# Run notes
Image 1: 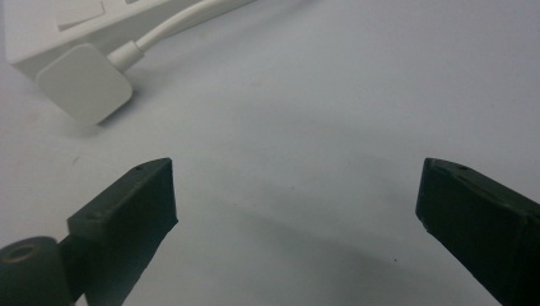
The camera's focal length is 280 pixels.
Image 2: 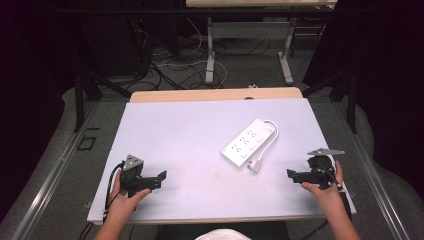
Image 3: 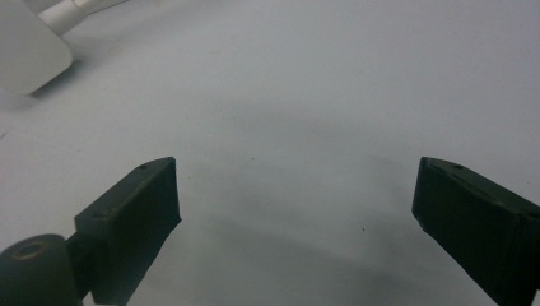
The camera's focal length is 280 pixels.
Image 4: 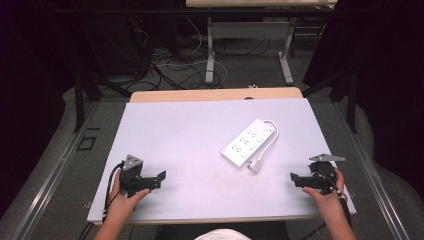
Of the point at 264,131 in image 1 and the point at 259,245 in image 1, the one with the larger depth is the point at 264,131 in image 1.
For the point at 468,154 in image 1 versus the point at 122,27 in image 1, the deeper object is the point at 122,27 in image 1.
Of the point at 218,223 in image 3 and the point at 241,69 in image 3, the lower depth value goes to the point at 218,223 in image 3.
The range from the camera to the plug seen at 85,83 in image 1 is 14.9 cm.
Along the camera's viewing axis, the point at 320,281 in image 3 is 10.8 cm out.
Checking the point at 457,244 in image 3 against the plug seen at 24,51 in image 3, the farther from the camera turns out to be the plug seen at 24,51 in image 3.
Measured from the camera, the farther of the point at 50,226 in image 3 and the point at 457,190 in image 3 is the point at 50,226 in image 3.
